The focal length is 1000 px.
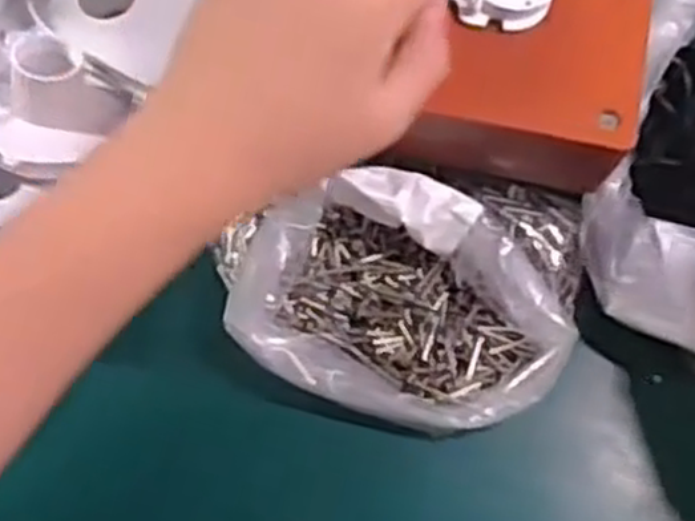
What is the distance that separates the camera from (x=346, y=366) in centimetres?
38.0

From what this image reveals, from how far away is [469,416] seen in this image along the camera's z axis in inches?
14.68

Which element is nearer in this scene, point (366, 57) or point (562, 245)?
point (366, 57)

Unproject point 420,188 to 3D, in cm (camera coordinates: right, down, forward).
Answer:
(2.7, -2.7, 37.5)

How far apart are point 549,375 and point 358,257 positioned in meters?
0.086

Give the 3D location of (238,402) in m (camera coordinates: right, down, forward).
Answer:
(-0.041, 0.053, 0.374)

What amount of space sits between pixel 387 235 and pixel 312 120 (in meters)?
0.099

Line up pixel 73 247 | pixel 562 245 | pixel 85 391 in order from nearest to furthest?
pixel 73 247
pixel 85 391
pixel 562 245

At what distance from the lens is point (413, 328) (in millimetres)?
390

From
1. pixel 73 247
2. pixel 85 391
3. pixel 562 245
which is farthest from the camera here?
pixel 562 245

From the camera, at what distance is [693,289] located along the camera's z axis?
1.211 feet

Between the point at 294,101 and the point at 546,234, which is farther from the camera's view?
the point at 546,234

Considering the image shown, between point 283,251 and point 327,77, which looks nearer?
point 327,77

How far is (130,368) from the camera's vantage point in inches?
14.21

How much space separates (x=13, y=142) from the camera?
370 millimetres

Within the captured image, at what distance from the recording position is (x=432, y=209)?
0.376 meters

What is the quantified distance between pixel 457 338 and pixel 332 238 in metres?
0.062

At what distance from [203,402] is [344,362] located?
55 millimetres

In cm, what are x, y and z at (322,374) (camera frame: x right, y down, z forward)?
(-0.9, 4.2, 37.3)

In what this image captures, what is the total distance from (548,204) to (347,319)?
92 mm

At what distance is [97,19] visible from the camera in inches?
15.85

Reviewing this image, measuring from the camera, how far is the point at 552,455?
391 millimetres

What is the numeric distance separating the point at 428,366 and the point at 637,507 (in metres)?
0.095
